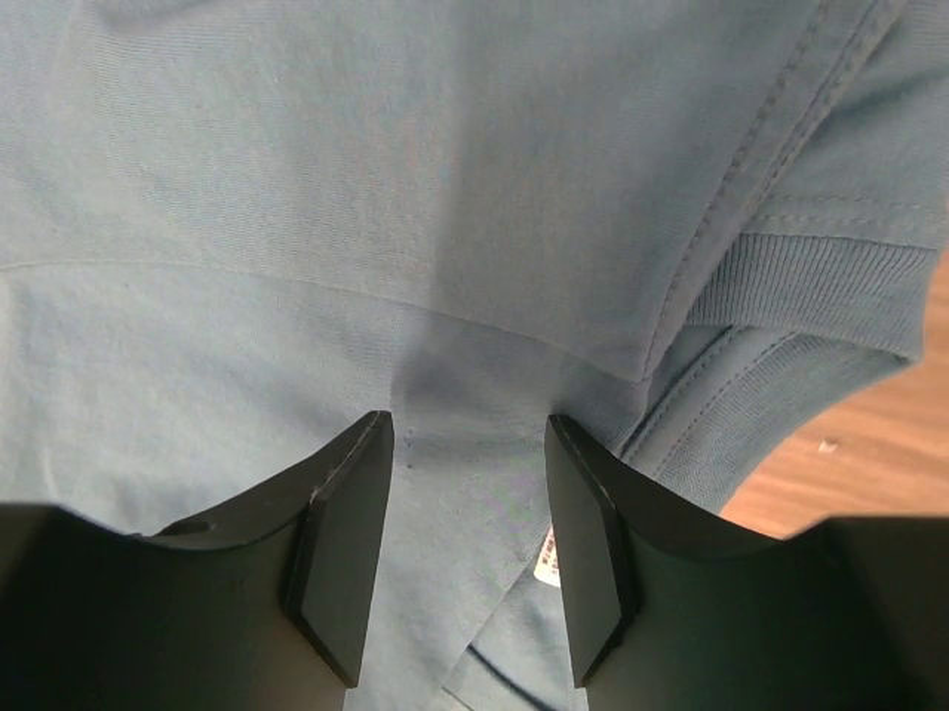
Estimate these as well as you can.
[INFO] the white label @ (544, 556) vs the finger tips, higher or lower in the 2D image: lower
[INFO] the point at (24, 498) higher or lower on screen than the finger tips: lower
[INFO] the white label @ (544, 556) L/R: right
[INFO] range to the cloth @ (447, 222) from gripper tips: 2 inches
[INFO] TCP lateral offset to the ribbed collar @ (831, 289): right: 3 inches
